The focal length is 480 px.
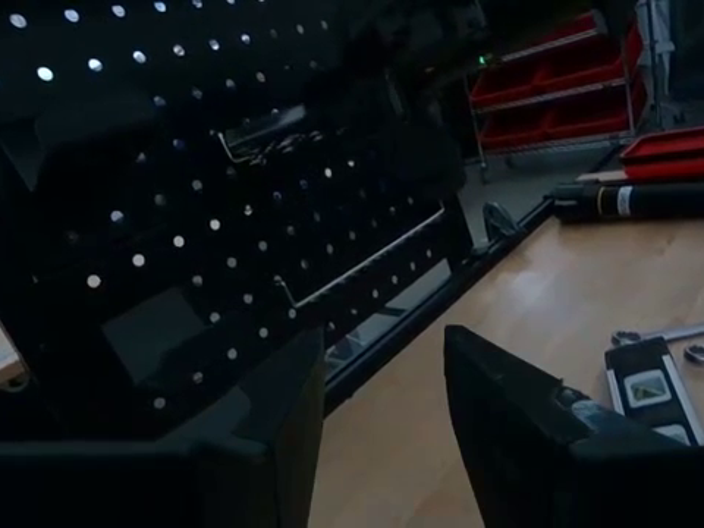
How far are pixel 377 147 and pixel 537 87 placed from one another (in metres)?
2.996

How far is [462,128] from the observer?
350.8 centimetres

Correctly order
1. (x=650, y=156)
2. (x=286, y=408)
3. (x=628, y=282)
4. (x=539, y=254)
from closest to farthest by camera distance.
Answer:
(x=286, y=408)
(x=628, y=282)
(x=539, y=254)
(x=650, y=156)

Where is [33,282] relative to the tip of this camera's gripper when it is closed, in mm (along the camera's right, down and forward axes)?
(-202, -9, 172)

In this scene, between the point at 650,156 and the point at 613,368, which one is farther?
the point at 650,156

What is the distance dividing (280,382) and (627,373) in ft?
1.047

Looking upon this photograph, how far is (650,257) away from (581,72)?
2846 mm

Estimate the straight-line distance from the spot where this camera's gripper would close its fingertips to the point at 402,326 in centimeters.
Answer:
37.6

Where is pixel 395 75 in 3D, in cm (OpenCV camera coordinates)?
(2.7, -12.0, 30.4)

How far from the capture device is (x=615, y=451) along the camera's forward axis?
5.7 cm

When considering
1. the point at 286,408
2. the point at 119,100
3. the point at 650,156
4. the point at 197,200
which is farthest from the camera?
the point at 650,156

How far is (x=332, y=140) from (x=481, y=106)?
126.45 inches

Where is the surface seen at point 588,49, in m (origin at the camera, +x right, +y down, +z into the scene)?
(1.417, -1.287, 2.843)

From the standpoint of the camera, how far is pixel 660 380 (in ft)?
0.985

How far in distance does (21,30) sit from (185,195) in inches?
5.41

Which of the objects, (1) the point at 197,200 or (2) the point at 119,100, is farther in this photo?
(1) the point at 197,200

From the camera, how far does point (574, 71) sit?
294.2 centimetres

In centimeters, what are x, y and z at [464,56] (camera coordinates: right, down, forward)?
(6.6, -12.3, 28.1)

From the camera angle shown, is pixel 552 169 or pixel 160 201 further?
pixel 552 169

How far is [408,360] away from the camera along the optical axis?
1.466ft

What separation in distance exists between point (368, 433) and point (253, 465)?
0.339 meters

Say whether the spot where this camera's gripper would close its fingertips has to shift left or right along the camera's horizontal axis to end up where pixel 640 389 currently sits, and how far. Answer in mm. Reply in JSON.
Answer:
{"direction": "right", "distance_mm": 174}

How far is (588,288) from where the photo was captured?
1.533 feet

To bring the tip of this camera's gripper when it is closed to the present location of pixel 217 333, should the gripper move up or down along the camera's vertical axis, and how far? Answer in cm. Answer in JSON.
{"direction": "down", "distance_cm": 3.3}

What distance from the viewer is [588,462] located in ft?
0.182

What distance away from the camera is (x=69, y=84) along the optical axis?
11.87 inches

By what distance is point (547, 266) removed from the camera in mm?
538
